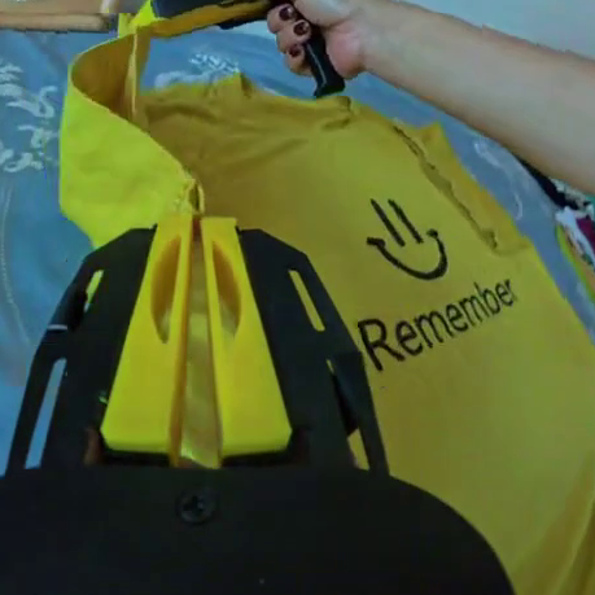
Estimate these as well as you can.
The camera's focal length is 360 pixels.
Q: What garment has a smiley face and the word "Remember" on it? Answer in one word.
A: Shirt
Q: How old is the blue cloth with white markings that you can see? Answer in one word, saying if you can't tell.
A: Unknown
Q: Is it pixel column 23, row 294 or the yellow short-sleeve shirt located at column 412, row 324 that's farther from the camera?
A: That would be the yellow short-sleeve shirt located at column 412, row 324.
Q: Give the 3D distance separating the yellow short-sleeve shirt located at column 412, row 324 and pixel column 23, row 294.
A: Looks like 48.5 cm.
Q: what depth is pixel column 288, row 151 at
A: I'd say 62.3 cm.
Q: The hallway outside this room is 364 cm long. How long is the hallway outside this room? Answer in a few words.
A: 364 cm long
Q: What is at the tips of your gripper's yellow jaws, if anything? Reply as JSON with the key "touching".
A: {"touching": "yellow fabric"}
